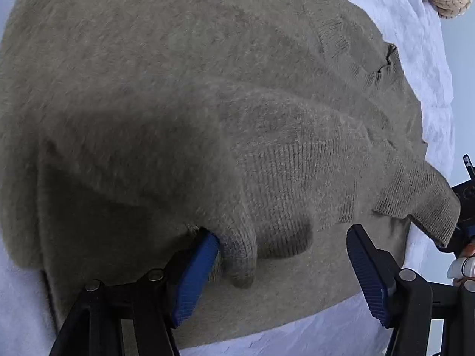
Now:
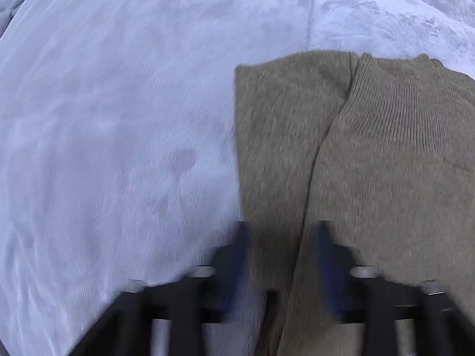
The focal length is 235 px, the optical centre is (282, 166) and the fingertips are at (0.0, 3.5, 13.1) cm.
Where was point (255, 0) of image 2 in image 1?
out of view
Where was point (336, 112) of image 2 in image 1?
out of view
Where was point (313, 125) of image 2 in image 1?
[108, 11]
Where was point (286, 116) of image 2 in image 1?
[74, 1]
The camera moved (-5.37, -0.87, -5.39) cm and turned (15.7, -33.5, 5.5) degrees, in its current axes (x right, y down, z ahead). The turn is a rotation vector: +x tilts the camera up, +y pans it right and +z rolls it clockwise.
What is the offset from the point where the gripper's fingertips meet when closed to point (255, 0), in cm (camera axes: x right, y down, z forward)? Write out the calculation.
Same point in image 1: out of view, so can't triangulate
Depth: about 18.9 cm
Right of the camera: about -2.6 cm
Down from the camera: about -16.4 cm
Offset = (right, down, depth) - fingertips = (-2.6, -16.4, 18.9) - (0.0, 3.5, 13.1) = (-2.6, -19.9, 5.8) cm
Between the fingers? no
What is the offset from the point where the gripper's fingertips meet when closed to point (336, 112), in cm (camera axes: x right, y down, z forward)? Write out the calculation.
Same point in image 1: out of view, so can't triangulate
Depth: about 17.6 cm
Right of the camera: about 4.2 cm
Down from the camera: about -4.2 cm
Offset = (right, down, depth) - fingertips = (4.2, -4.2, 17.6) - (0.0, 3.5, 13.1) = (4.2, -7.7, 4.5) cm
Between the fingers? no
